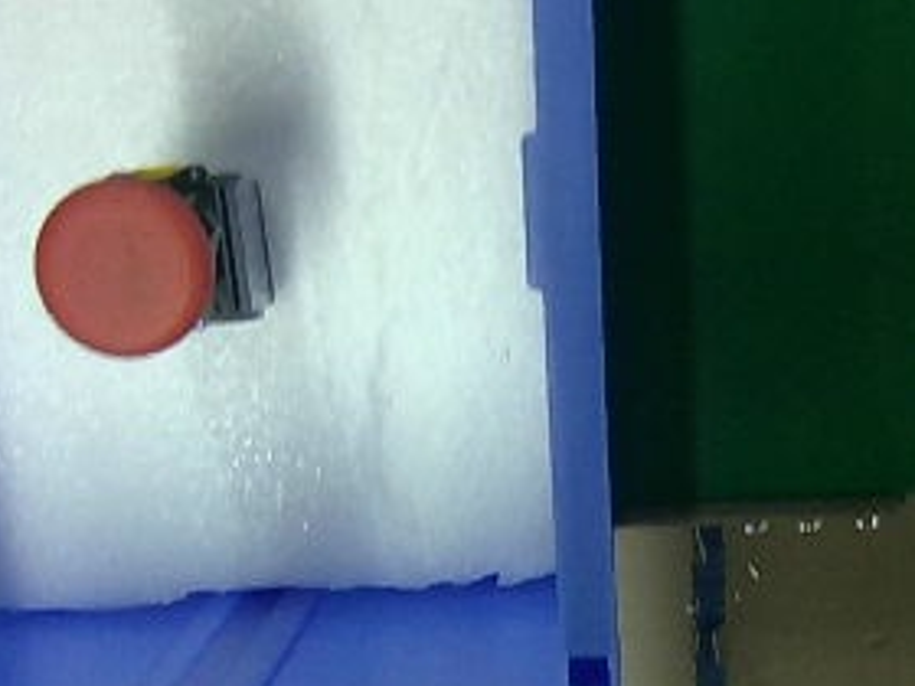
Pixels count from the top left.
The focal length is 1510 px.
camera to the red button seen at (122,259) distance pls 32.6 centimeters.
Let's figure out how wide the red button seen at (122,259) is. 3.7 centimeters.
